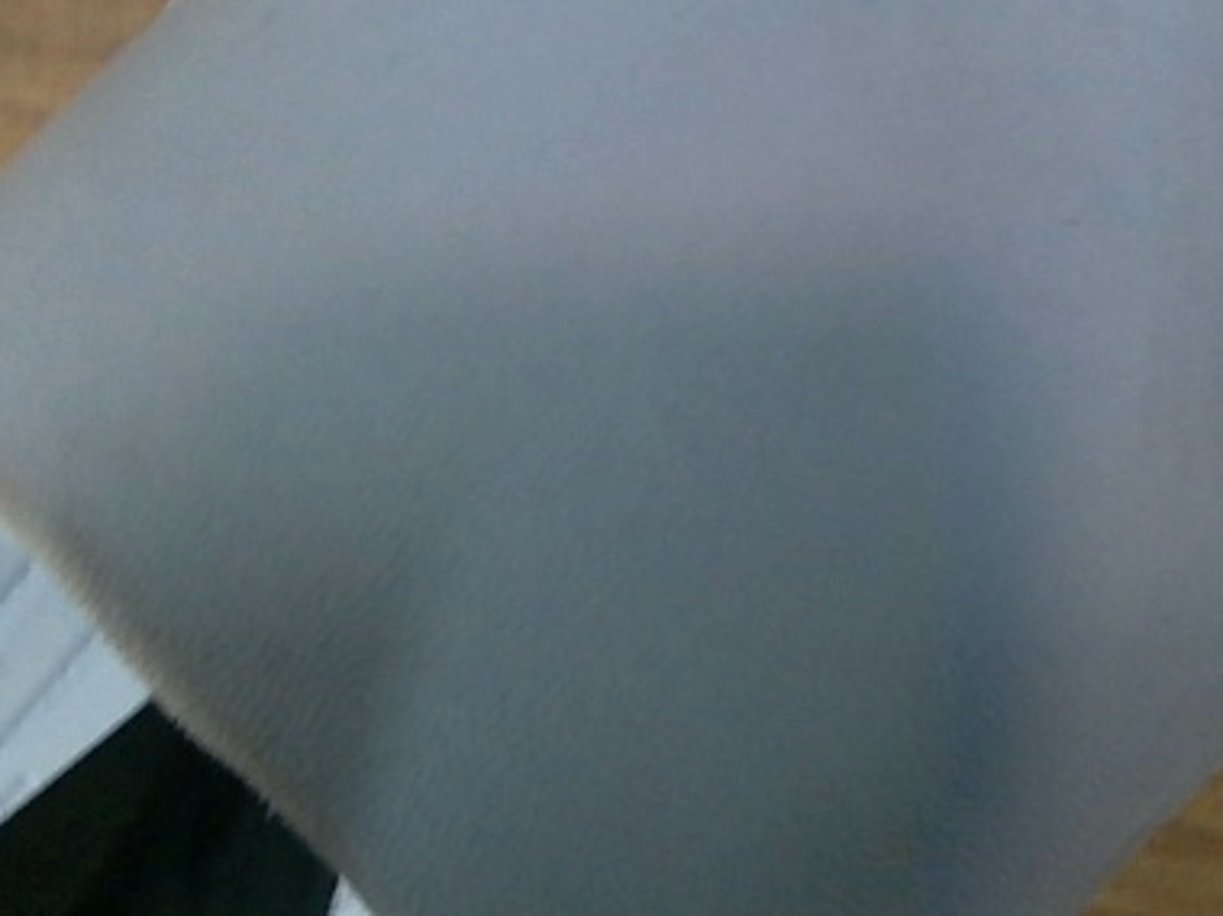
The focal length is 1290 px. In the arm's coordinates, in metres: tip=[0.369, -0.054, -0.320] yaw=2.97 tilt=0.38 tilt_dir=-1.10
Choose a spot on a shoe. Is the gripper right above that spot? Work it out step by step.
Shoe: at (847, 211)
Going straight down, the gripper lands at: (834, 583)
Gap right in the image ≈ 0.002 m
Gap up in the image ≈ 0.033 m
Image right, in the arm's axes = (cos(yaw), sin(yaw)) = (cos(2.97), sin(2.97)) = (-0.985, 0.171)
Image up, in the arm's axes = (-sin(yaw), cos(yaw)) = (-0.171, -0.985)
Move = gap right * image right + gap up * image up = 0.002 * (-0.985, 0.171) + 0.033 * (-0.171, -0.985) = (-0.008, -0.032) m
New position = tip + move = (0.369, -0.054) + (-0.008, -0.032) = (0.361, -0.086) m
Length of the move = sqrt((-0.008)^2 + (-0.032)^2) = 0.033 m
Lined up (within 0.02 m)? 0.033 >= 0.02, so no
